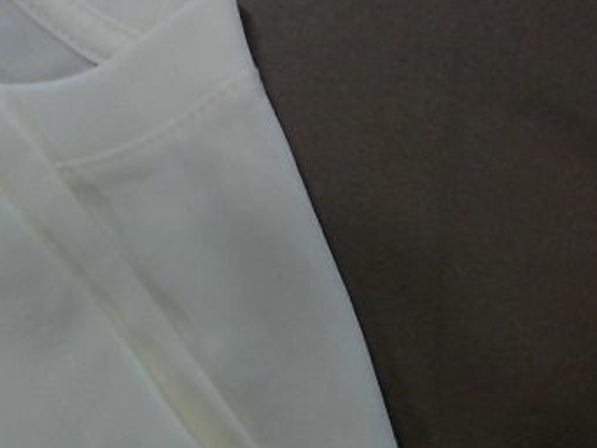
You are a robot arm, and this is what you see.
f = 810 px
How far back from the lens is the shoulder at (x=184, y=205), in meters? 0.175
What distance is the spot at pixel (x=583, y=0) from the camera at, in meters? 0.167
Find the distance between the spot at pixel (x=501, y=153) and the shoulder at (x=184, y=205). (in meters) 0.067
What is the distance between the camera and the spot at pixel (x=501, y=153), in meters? 0.166
